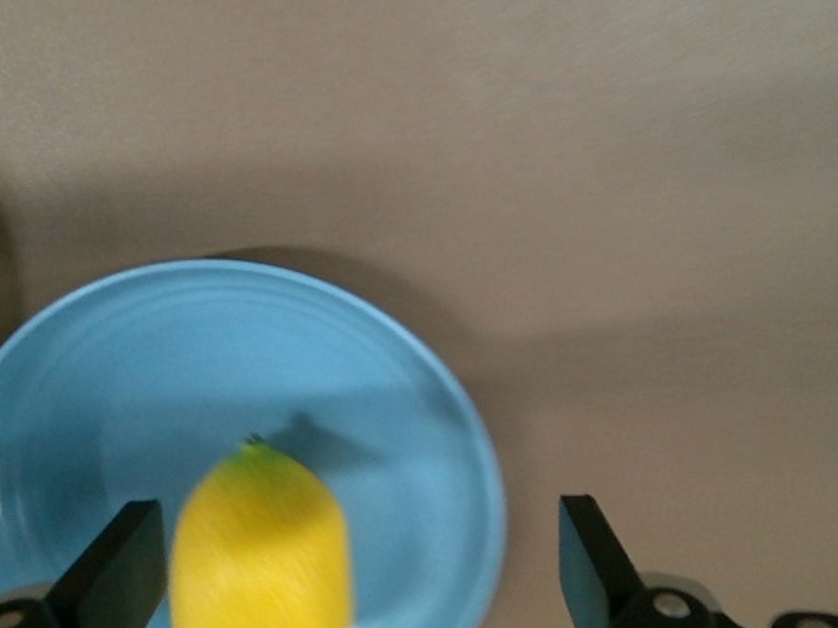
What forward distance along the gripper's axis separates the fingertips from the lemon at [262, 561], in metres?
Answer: around 0.040 metres
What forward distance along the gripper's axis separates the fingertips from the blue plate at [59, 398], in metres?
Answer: around 0.082 metres
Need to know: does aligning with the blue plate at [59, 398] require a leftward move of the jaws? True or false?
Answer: true
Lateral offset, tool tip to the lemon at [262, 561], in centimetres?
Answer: left: 3.4 centimetres
